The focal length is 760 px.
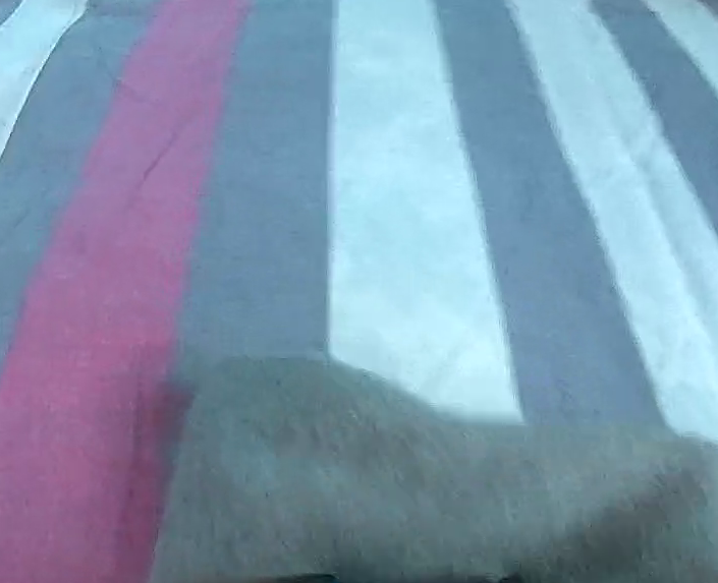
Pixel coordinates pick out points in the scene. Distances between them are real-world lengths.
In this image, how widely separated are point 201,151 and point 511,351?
156mm

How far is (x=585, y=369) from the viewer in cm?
23.1

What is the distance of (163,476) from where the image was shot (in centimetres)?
19.1

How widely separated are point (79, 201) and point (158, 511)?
5.77 inches

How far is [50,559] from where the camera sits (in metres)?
0.17

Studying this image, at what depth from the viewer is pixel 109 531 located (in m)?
0.18

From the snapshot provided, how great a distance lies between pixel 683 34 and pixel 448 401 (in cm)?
36.4

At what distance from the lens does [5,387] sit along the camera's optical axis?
0.21 metres

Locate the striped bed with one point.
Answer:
(397, 154)

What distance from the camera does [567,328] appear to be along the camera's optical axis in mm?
244

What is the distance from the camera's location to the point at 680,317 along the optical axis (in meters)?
0.25

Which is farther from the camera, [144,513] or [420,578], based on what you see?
[144,513]

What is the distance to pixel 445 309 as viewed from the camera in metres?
0.25

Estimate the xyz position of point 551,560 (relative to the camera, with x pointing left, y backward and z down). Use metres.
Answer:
(-0.036, -0.132, 0.050)

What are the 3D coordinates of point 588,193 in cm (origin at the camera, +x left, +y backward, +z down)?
(-9.4, -30.2, -4.3)

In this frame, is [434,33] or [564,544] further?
[434,33]

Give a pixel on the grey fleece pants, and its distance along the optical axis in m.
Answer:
(642, 530), 0.132 m

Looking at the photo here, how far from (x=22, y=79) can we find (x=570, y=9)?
0.33 metres
